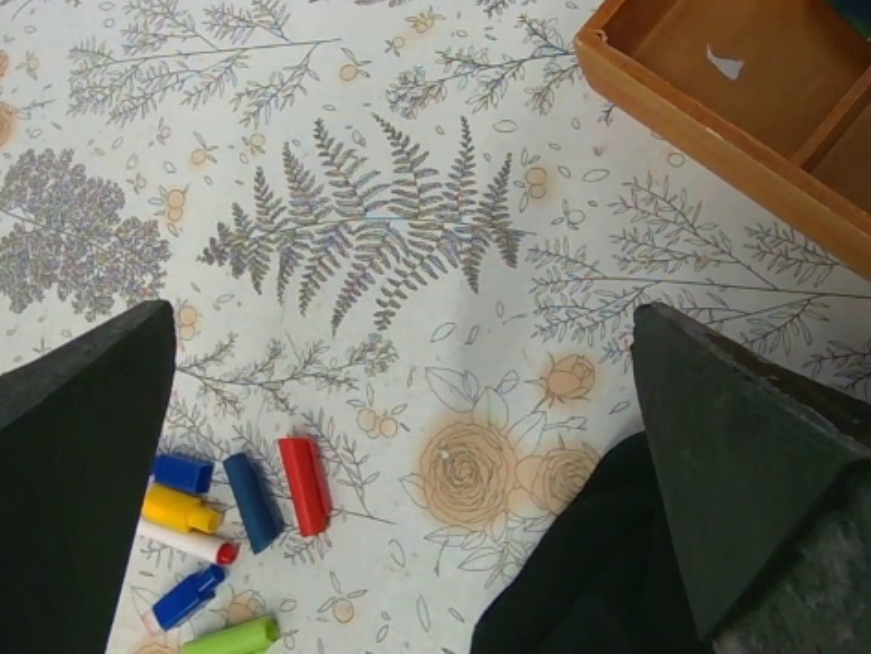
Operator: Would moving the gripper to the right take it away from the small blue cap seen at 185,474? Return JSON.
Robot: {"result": true}
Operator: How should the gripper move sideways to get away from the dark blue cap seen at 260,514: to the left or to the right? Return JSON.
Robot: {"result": "right"}
